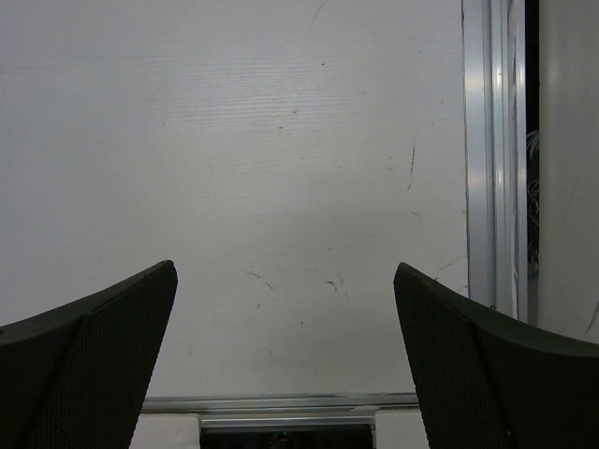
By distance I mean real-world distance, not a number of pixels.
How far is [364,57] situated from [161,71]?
0.707 ft

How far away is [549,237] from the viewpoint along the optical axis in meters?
0.404

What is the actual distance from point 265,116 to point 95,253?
0.812 feet

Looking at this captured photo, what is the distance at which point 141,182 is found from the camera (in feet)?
1.326

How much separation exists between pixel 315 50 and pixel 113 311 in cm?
35.6

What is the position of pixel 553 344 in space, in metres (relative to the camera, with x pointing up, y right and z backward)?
(-0.022, 0.049, -0.069)

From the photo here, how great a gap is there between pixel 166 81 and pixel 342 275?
28.2 cm

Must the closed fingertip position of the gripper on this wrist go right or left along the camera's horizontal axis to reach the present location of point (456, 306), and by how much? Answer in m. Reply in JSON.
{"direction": "right", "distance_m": 0.048}

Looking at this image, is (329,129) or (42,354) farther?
(329,129)

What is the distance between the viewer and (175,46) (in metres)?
0.385

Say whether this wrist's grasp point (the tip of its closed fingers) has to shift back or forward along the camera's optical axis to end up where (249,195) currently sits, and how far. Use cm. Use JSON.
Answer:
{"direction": "forward", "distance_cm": 24.9}

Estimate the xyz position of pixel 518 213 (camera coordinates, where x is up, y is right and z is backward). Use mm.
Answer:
(19, 246, -410)

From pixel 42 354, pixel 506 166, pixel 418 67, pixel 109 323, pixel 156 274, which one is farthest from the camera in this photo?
pixel 506 166

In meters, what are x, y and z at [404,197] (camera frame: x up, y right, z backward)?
(0.034, 0.111, -0.389)

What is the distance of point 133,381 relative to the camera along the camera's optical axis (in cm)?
11.1

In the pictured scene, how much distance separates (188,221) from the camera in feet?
1.330

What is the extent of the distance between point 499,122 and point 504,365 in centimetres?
39.3

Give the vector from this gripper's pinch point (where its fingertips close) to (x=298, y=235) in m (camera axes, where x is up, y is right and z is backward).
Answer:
(0.011, 0.005, -0.250)

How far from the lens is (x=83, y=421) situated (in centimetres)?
8.6

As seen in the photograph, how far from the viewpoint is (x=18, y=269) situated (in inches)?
16.68

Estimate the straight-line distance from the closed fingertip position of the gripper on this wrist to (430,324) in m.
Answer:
0.062

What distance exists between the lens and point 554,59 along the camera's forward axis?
380mm

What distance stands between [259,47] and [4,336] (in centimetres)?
37.5

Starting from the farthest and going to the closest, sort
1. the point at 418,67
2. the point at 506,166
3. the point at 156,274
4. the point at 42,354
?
the point at 506,166, the point at 418,67, the point at 156,274, the point at 42,354

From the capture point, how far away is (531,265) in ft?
1.350

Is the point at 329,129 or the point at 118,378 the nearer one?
the point at 118,378

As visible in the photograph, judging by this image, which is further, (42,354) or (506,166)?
(506,166)
